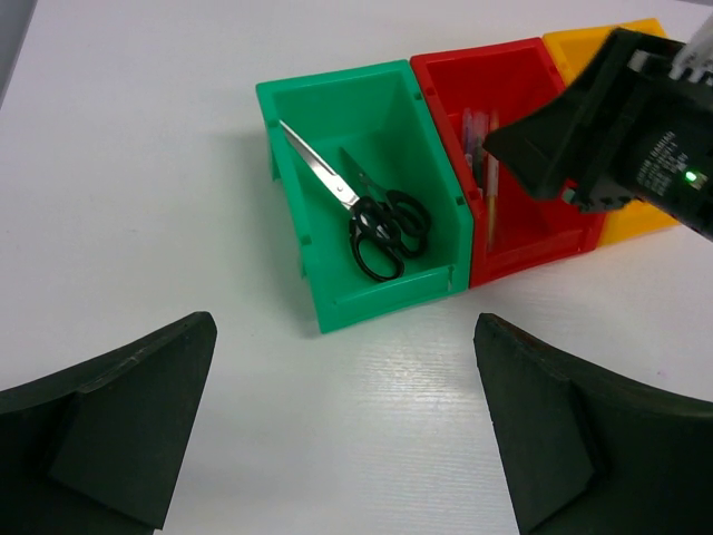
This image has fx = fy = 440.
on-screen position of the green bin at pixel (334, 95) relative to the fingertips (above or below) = Above
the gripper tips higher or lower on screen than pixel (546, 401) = Higher
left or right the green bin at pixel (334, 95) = Left
